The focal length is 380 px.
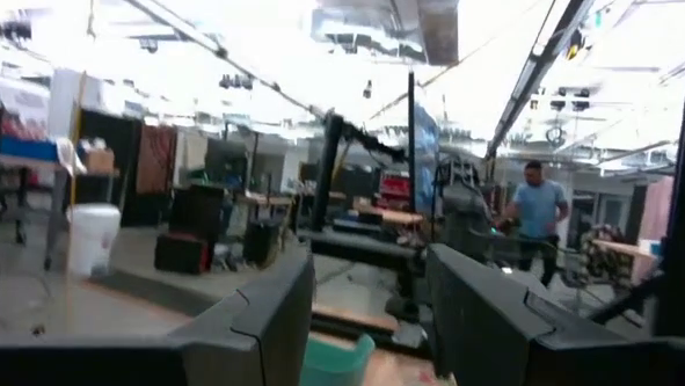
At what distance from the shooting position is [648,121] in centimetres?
439.2

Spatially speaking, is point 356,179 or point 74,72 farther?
point 356,179

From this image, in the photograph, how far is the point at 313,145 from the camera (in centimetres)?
538.3

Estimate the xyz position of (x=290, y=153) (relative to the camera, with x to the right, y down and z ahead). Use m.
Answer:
(-0.745, -0.562, 5.353)

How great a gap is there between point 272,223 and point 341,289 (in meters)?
1.351

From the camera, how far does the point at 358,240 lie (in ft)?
3.939

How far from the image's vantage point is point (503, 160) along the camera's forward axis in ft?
16.192

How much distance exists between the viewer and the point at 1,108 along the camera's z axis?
263.3 cm

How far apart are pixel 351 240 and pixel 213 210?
3.525 meters

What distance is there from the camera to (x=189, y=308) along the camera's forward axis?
3.077 meters

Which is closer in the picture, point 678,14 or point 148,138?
point 678,14

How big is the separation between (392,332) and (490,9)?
354.8 centimetres

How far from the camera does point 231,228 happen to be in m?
5.028

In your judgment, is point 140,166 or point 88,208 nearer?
point 88,208

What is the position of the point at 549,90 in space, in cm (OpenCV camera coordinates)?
(259.1, -127.4, 469.5)

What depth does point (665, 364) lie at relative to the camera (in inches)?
1.48

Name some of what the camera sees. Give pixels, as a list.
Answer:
- person (533, 218)

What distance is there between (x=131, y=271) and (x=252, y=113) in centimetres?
262.0
